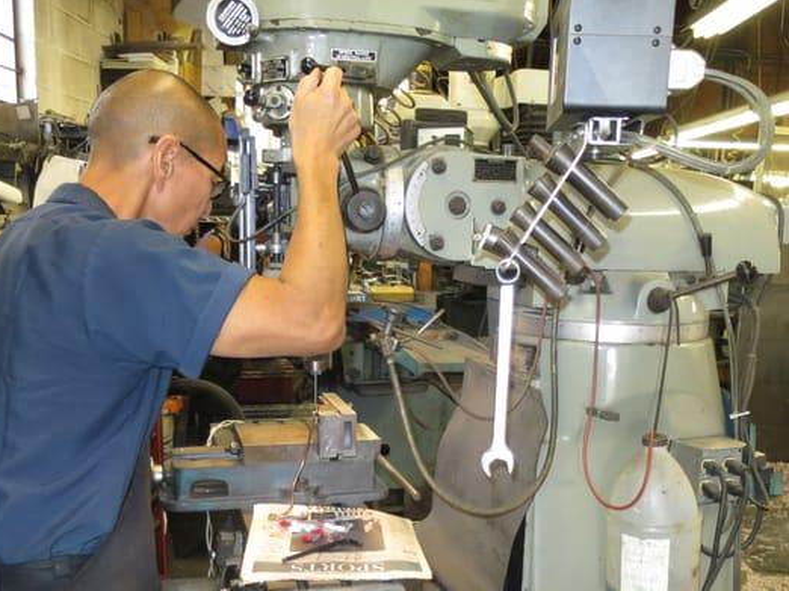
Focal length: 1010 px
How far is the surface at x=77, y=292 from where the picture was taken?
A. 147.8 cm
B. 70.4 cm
A
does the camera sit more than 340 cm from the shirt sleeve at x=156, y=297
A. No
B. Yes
A
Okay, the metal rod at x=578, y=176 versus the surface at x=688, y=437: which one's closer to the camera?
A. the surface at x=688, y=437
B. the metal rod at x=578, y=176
B
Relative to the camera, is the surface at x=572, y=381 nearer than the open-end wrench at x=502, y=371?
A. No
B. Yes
A
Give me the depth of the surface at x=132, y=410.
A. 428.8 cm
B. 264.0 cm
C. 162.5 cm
C
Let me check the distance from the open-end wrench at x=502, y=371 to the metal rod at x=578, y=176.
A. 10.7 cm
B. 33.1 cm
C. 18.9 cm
B
